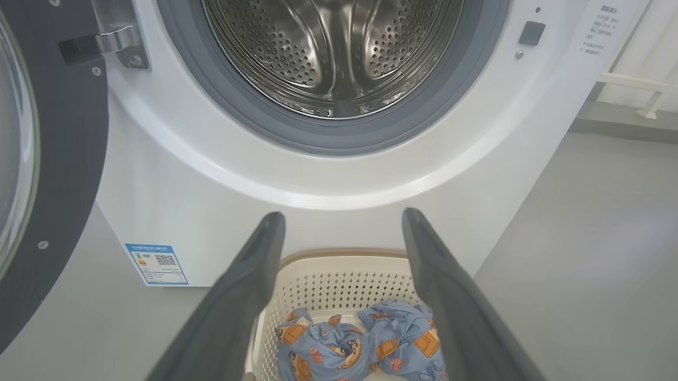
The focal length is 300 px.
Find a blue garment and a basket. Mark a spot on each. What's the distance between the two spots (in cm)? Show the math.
Blue garment: pixel (323, 361), depth ~ 37.8 cm
Basket: pixel (331, 282), depth ~ 49.4 cm
Offset across the image ~ 6.4 cm
Depth offset = 49.4 - 37.8 = 11.6 cm
Distance = sqrt(offset across the image**2 + depth offset**2) = sqrt(6.4**2 + 11.6**2) = 13.2 cm
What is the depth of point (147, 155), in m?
0.34
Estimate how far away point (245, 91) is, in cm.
33.2
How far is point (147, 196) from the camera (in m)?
0.37
